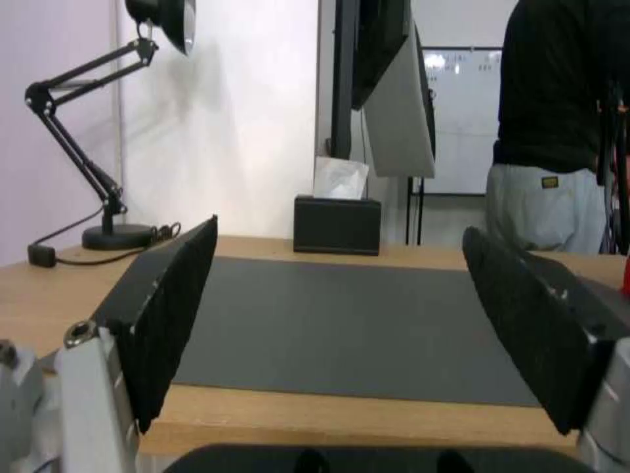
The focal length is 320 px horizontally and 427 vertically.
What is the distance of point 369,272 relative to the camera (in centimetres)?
59.5

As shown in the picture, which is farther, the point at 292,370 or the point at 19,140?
the point at 19,140

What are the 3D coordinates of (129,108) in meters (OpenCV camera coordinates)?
(-0.512, -0.277, 0.874)

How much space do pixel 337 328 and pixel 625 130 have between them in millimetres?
1295

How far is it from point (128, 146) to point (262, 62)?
0.41 m

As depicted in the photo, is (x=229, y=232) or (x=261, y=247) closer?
(x=261, y=247)

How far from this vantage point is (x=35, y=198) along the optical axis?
0.86 metres

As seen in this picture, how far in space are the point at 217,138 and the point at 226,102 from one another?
7.6 cm

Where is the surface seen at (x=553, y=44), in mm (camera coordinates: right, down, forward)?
(835, -516, 1096)

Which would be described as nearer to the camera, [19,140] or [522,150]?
[19,140]

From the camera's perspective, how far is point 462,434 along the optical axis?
0.23 metres

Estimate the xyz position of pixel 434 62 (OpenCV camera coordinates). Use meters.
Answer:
(1.024, -1.141, 2.686)

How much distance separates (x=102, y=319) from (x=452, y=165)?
3071 mm

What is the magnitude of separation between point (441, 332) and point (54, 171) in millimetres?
1008

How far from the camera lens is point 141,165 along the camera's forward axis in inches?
34.99

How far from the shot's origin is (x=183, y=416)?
0.24m

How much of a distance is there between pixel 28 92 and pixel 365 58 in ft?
2.67

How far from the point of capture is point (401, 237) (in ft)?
10.20

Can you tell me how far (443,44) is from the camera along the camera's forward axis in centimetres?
270.0

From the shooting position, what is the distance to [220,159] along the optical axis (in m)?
0.88

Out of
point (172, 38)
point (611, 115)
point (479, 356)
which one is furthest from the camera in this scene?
point (611, 115)

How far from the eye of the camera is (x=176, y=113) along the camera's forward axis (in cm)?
87.2

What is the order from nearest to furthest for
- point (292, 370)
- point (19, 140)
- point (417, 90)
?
point (292, 370) < point (19, 140) < point (417, 90)
